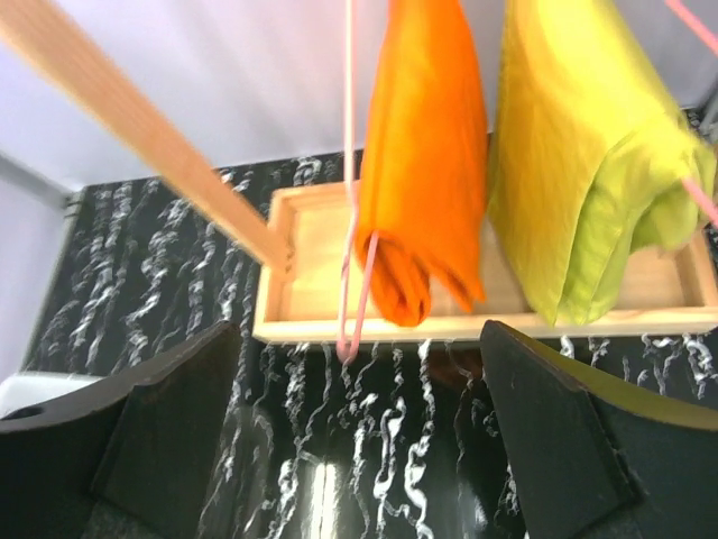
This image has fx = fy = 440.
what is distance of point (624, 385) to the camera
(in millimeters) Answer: Depth: 88 millimeters.
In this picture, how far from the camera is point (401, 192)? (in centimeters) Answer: About 28 centimeters from the camera.
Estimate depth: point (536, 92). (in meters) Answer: It's roughly 0.33 meters from the lens.
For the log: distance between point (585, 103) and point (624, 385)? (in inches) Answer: roughly 10 inches
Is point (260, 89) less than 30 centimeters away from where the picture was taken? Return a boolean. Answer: false
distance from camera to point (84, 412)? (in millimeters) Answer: Depth: 73 millimeters.
